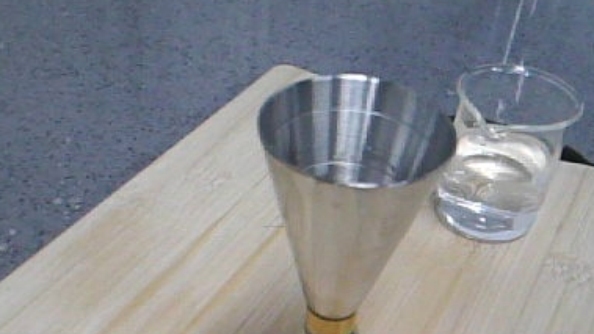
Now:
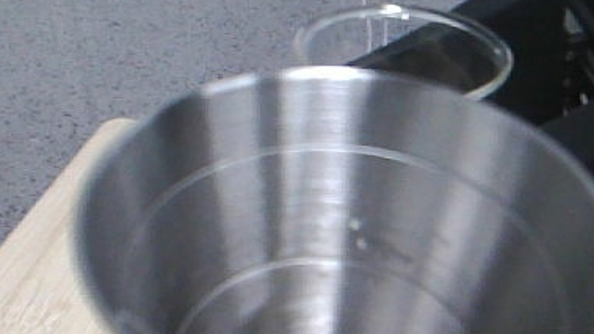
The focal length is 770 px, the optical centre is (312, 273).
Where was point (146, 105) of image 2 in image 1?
[307, 62]
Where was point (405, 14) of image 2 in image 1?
moved
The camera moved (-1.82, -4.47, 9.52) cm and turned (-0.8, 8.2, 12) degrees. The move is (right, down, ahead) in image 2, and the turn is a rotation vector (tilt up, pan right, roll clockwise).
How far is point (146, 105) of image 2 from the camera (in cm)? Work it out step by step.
In image 1: (307, 62)
Lens distortion: small
Without the rotation = (307, 62) rotated by (0.8, -8.2, -12) degrees = (150, 65)
Parallax in y = 65 − 105 = -40 px
Pixels from centre = 65 − 273 = -208 px
Depth = (focal length × move down − pixels from centre × move ahead) / parallax = (770 × (-4.47) − (-208) × 9.52) / (-40) = (-3441.9 − (-1980.16)) / (-40) = -1461.74 / (-40) = 36.5 cm
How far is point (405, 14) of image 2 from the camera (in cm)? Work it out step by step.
In image 1: it moved, so can't triangulate
Depth by eye ≈ 19.4 cm
